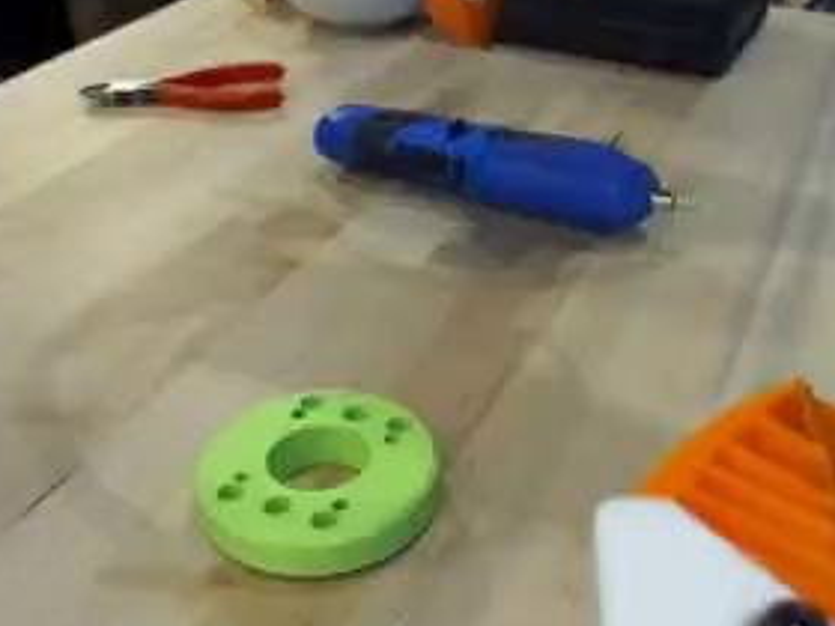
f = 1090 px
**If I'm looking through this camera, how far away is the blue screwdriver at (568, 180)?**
0.569 metres from the camera.

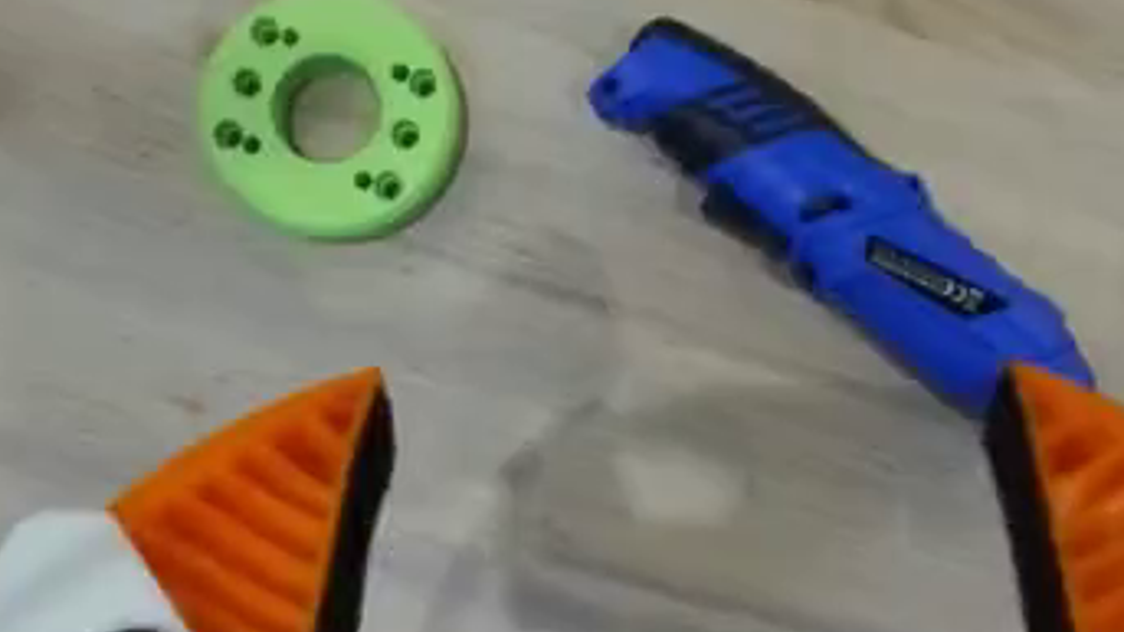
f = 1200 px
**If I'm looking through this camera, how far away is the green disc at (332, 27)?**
0.417 metres from the camera.

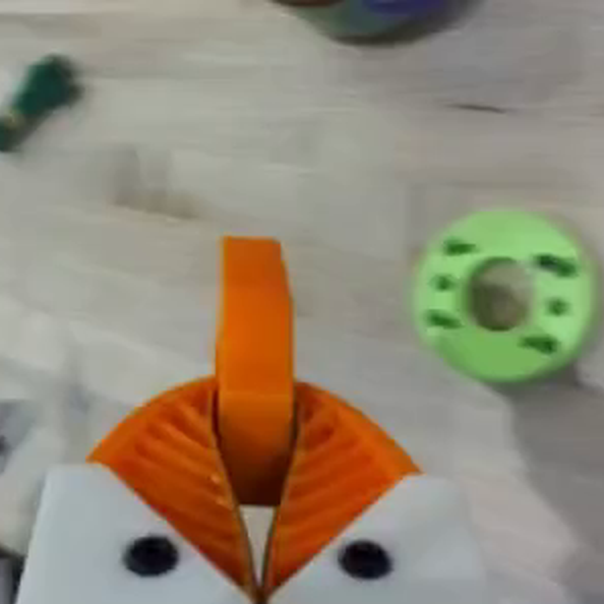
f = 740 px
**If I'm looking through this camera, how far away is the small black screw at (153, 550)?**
0.141 metres from the camera.

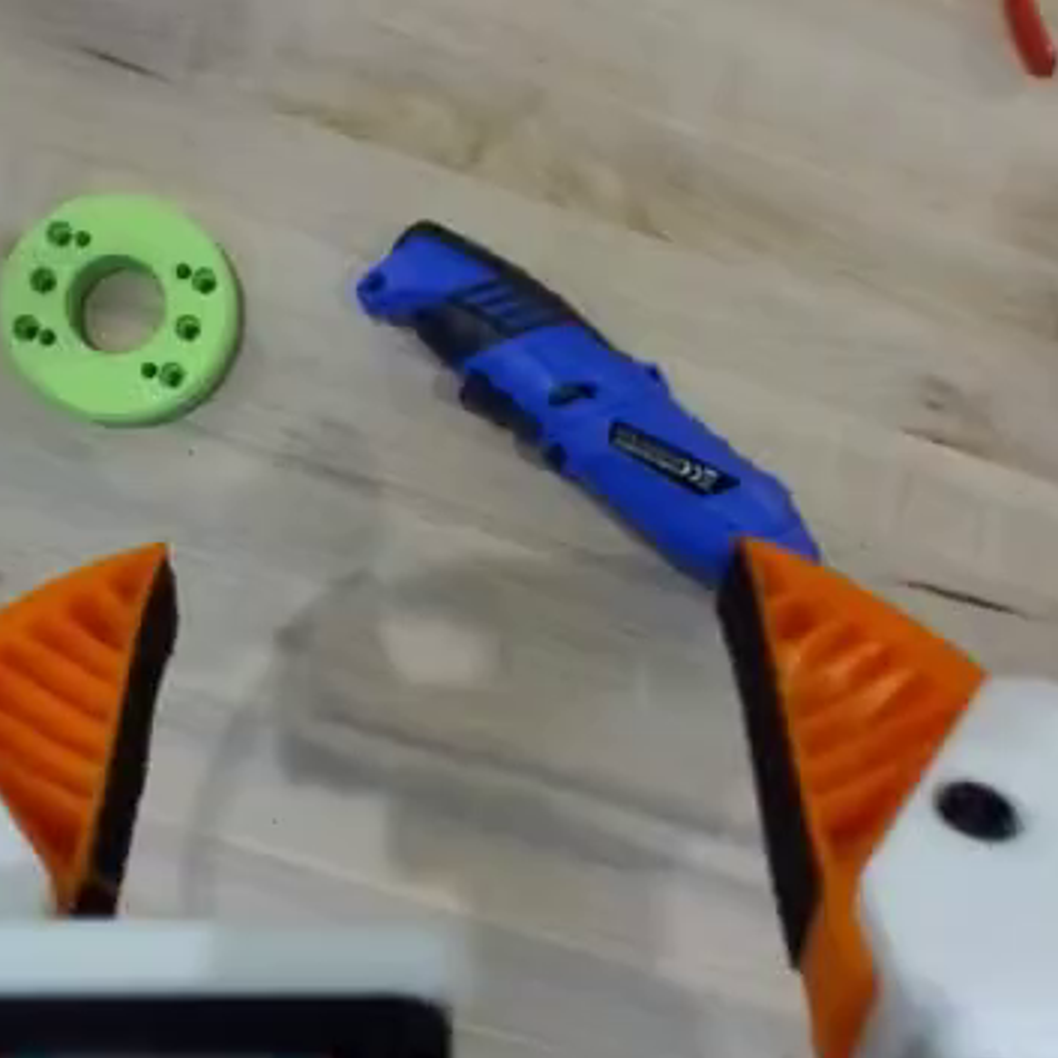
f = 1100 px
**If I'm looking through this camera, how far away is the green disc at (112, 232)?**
0.417 metres from the camera.

